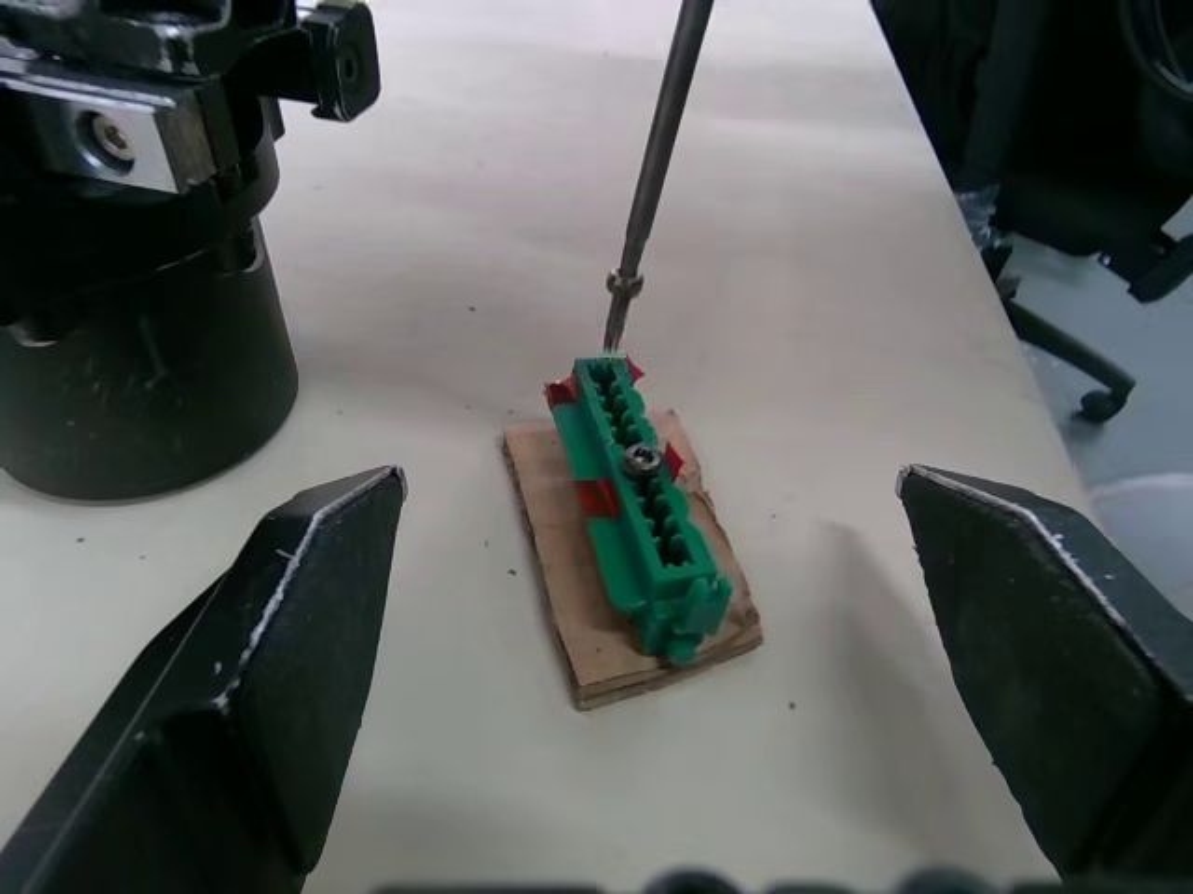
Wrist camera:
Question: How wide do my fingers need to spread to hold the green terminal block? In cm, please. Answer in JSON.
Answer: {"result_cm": 1.3}

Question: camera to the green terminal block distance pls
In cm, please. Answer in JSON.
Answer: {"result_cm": 8.8}

